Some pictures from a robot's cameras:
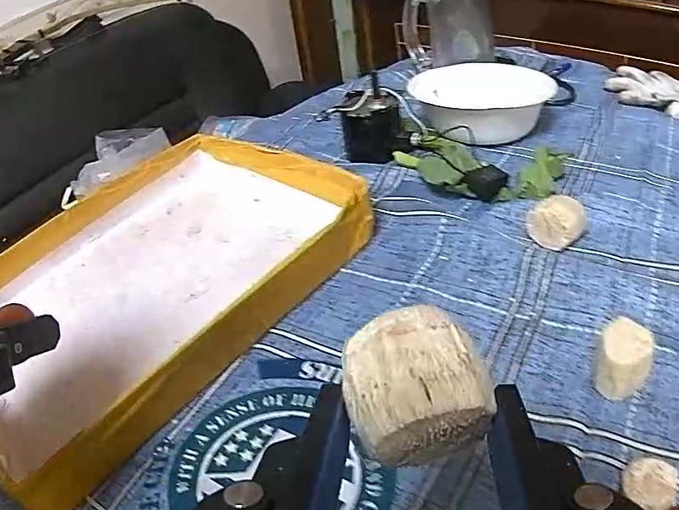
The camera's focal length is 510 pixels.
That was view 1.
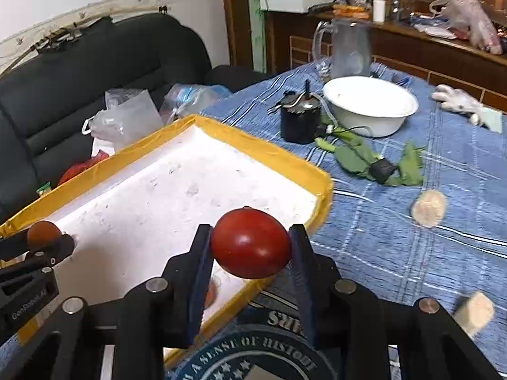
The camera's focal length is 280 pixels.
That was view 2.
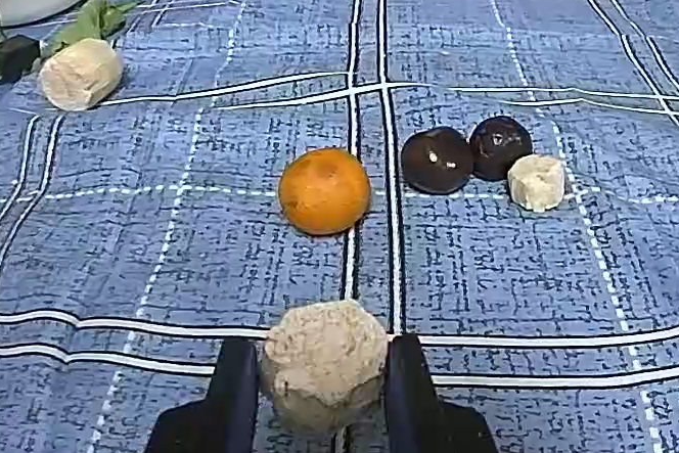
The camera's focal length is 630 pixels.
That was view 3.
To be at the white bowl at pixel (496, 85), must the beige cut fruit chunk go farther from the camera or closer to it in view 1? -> farther
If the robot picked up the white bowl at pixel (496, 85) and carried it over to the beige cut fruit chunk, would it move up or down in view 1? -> down
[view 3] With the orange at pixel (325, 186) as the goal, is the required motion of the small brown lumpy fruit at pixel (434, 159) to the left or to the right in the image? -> left
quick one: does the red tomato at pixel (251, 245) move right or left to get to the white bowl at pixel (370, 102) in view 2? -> right
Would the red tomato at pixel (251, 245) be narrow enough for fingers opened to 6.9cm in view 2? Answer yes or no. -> yes
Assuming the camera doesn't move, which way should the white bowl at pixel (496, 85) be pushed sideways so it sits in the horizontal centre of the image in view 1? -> left
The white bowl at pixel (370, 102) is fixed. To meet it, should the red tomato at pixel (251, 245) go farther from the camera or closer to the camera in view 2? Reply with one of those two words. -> farther
